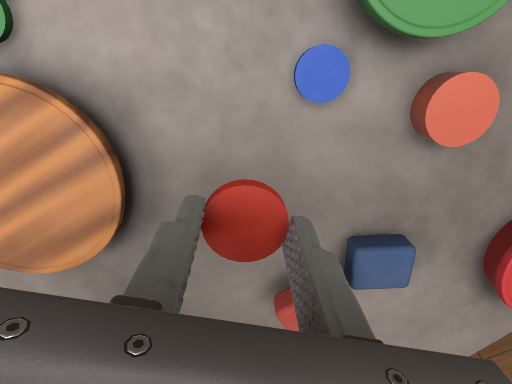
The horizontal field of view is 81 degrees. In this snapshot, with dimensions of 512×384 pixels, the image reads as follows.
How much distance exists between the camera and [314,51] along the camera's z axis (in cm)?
23.2

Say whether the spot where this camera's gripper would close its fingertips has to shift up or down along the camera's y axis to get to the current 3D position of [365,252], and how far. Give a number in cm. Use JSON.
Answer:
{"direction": "down", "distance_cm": 4.1}

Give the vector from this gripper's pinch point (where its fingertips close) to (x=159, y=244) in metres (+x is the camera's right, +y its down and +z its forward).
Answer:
(-0.028, 0.002, -0.050)

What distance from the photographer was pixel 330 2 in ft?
0.742

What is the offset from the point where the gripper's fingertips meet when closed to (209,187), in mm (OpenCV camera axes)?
(-38, -20, 130)

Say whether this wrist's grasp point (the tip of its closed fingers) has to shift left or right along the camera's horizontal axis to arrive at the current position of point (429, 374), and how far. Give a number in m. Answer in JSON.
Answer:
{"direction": "right", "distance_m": 0.042}

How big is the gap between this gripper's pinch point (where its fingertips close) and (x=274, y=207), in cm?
1.7

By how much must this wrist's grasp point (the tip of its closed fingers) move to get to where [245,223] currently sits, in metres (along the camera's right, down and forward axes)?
(0.000, 0.000, -0.003)

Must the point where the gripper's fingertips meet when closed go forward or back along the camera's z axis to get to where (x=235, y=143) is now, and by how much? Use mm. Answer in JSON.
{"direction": "forward", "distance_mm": 114}

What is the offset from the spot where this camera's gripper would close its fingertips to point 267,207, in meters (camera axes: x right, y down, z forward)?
(0.011, -0.008, -0.006)

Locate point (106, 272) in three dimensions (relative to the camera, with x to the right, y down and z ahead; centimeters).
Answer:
(-15.8, 8.5, 31.5)

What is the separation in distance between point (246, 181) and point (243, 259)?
0.139 ft

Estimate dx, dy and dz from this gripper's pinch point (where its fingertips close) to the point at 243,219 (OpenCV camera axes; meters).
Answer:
(-0.001, -0.002, -0.004)

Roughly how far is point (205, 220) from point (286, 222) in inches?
1.59

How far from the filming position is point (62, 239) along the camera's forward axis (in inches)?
10.47

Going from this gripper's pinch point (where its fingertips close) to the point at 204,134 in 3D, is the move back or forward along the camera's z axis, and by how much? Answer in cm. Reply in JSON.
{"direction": "forward", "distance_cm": 11.0}

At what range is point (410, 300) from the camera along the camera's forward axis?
344 mm

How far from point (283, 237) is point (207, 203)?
42 millimetres

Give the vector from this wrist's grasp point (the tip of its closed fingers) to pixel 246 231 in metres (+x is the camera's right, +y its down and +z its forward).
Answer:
(0.001, 0.004, -0.001)

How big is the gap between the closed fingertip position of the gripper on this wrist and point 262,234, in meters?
0.010
